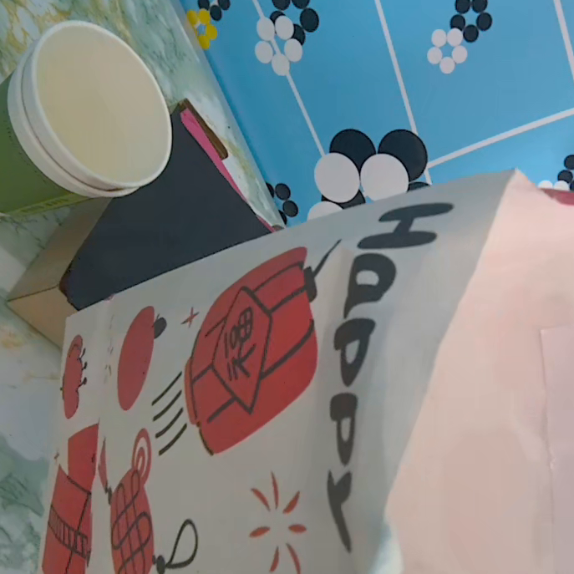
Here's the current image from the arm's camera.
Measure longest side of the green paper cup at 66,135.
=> About 0.13 m.
